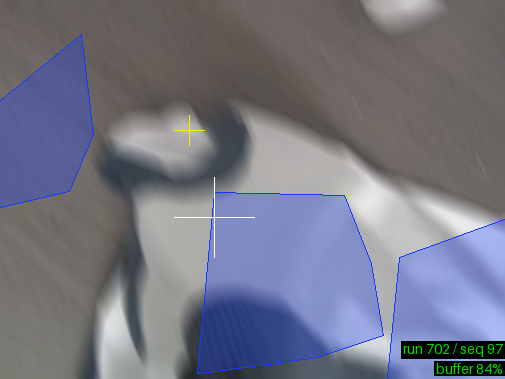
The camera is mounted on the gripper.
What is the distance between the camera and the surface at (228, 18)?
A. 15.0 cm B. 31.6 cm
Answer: B
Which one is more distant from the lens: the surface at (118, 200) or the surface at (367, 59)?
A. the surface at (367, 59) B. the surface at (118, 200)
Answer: A
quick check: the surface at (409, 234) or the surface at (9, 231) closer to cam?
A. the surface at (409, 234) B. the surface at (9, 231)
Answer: B
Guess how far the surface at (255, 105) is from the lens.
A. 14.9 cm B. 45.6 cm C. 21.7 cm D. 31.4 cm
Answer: D
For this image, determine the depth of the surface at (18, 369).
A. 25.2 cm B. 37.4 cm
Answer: A
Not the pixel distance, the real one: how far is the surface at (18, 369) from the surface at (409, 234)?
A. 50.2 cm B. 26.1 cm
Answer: B
